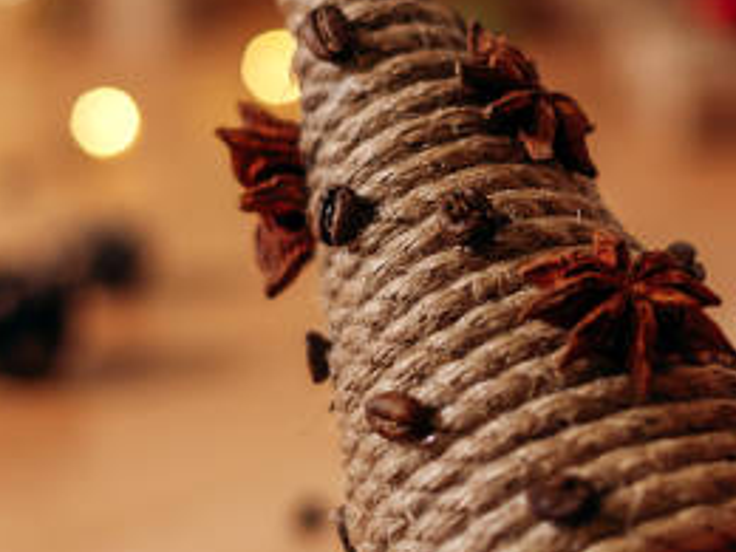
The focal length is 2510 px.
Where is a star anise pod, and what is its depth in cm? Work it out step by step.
Pixel: (624, 307)
Edge pixels: (522, 270), (734, 349)
Size in pixels = sqrt((734 - 522)**2 + (349 - 270)**2) = 226 px
Actual size ~ 3.2 cm
Distance from the camera = focal length * actual size / size in pixels = 2510 * 3.2 / 226 = 35.5 cm
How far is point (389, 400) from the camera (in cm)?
35.0
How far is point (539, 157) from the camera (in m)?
0.378
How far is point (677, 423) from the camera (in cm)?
35.0
